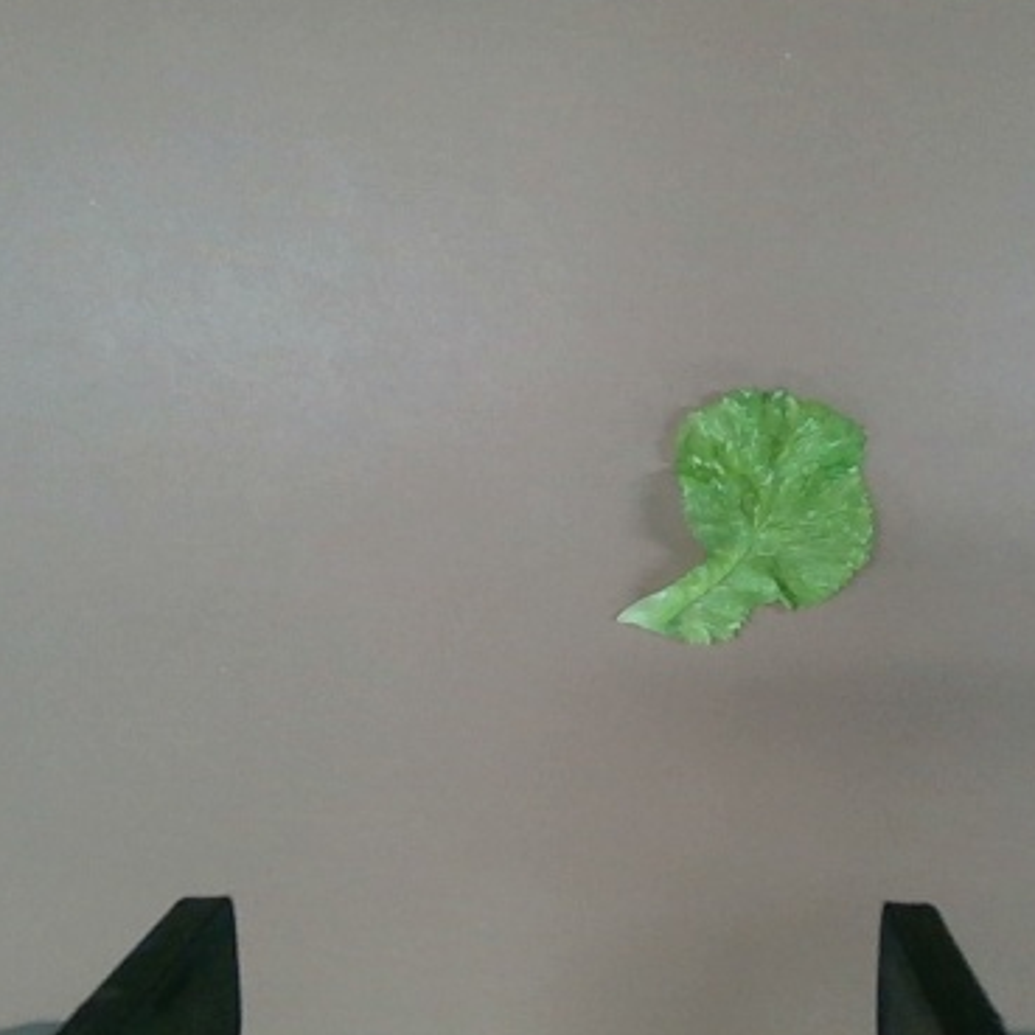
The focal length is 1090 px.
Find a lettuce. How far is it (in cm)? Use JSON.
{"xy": [769, 464], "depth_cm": 61.7}
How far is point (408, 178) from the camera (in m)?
0.603
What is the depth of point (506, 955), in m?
0.667
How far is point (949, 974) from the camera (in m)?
0.128
